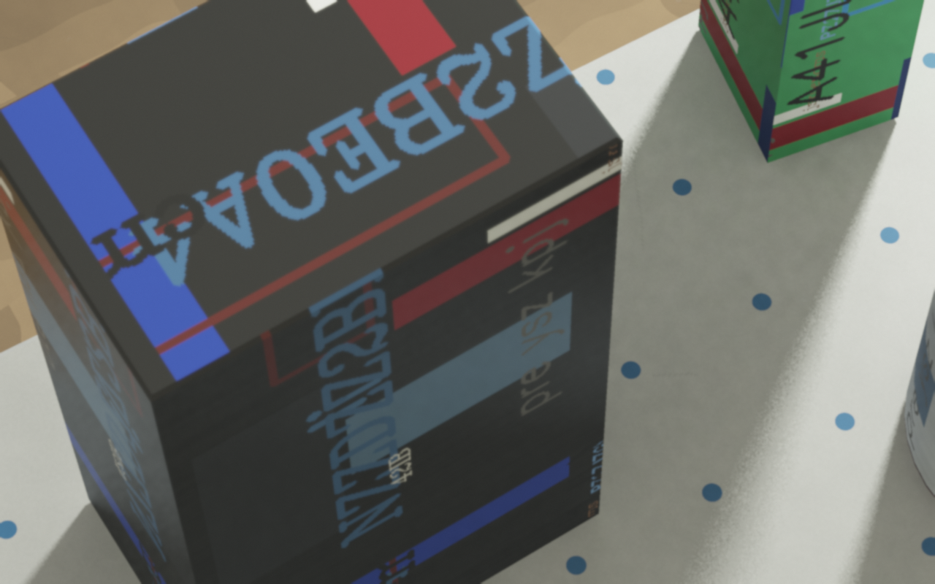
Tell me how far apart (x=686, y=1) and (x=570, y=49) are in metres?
0.067

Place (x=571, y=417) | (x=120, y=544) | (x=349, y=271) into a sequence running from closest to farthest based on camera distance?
(x=349, y=271), (x=571, y=417), (x=120, y=544)

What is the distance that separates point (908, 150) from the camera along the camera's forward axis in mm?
695

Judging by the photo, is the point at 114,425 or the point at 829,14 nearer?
the point at 114,425

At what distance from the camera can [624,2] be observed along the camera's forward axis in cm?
153.8

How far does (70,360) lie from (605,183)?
0.110 metres

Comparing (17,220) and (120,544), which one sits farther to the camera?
(120,544)

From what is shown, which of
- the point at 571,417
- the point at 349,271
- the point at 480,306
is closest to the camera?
the point at 349,271

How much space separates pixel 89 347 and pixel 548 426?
0.111m

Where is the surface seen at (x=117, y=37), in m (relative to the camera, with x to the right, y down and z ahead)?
(-0.180, -0.131, 1.532)

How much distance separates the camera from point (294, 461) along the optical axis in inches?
21.23

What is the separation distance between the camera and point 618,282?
680 mm

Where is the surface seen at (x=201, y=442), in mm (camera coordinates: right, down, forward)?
(-46, 26, 511)

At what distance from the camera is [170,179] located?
0.507 metres

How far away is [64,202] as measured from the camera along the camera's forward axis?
1.658ft

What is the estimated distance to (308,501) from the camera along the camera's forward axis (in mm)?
557

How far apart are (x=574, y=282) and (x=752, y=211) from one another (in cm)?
15.0

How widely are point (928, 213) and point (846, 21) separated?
2.39 inches

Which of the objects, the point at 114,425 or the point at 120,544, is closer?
the point at 114,425

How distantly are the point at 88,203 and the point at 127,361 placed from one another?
0.102 ft

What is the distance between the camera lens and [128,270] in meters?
0.499

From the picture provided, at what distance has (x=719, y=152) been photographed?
696mm

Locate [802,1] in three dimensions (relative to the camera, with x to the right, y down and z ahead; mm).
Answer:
(72, -62, 635)
